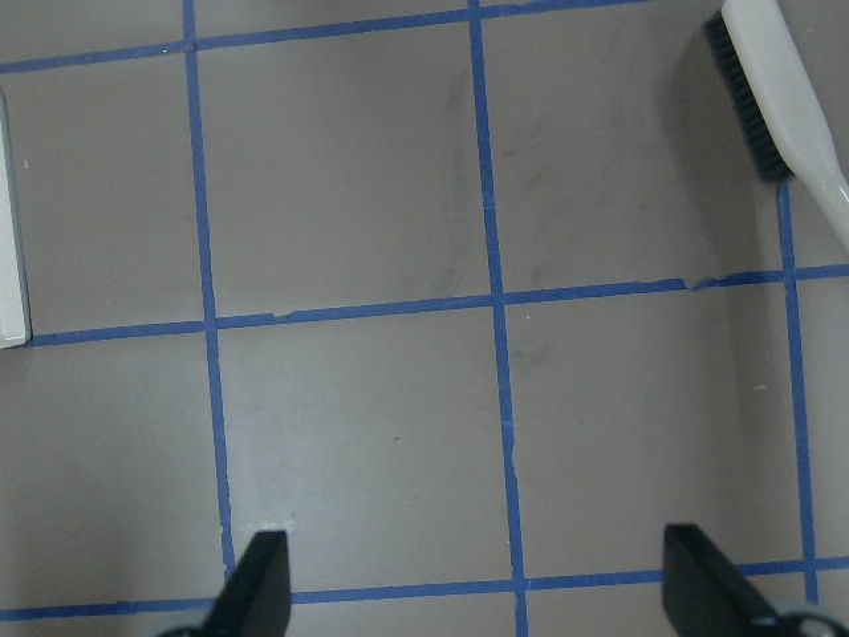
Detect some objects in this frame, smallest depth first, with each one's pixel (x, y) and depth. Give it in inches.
1. white brush: [787, 132], 17.6 in
2. white rectangular object: [13, 301], 20.7 in

